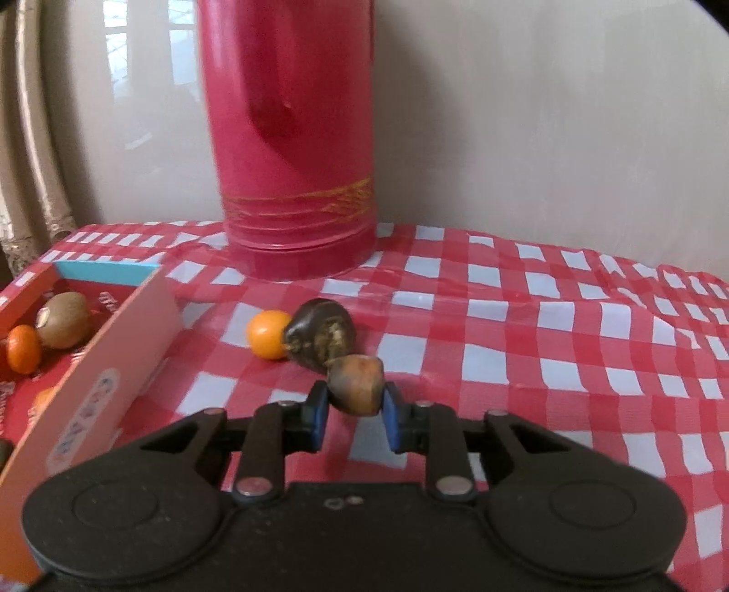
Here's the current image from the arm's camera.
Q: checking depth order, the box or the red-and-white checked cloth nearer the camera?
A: The box, it seems.
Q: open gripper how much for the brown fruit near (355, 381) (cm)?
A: Looks like 2.2 cm.
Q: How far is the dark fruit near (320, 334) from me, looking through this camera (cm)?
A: I'd estimate 19.2 cm.
